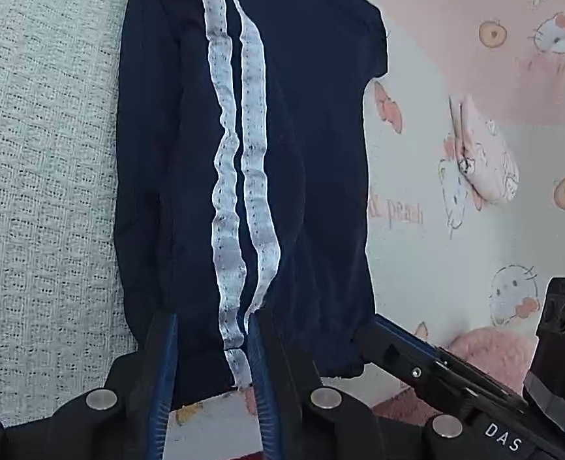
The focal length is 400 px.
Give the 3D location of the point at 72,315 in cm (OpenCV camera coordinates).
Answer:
(-6.7, 2.8, 11.6)

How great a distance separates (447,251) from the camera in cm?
42.4

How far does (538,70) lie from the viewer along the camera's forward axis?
2.124 ft

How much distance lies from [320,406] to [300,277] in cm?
11.8

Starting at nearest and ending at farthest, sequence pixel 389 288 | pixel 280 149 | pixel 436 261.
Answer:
pixel 280 149
pixel 389 288
pixel 436 261

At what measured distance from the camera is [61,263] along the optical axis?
0.375ft

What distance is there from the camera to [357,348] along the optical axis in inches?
8.50

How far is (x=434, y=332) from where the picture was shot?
38.6 centimetres

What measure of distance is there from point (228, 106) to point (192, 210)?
4.2 centimetres

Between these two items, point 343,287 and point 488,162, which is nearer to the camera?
point 343,287

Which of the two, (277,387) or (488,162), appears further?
(488,162)

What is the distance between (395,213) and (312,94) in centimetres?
13.4

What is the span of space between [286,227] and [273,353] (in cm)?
7.6

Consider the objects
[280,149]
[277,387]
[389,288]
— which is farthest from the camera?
[389,288]

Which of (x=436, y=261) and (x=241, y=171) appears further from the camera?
(x=436, y=261)

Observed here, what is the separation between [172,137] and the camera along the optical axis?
140 mm

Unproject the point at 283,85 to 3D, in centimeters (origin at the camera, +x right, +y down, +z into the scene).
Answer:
(0.2, -7.5, 20.3)

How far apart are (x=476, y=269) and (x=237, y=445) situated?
46.4 cm

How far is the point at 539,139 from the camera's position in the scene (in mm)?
648

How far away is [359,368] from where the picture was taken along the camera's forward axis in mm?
219

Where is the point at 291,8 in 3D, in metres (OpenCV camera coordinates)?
(0.010, -0.132, 0.217)

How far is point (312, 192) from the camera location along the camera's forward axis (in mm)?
215

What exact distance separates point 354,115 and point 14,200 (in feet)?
0.717
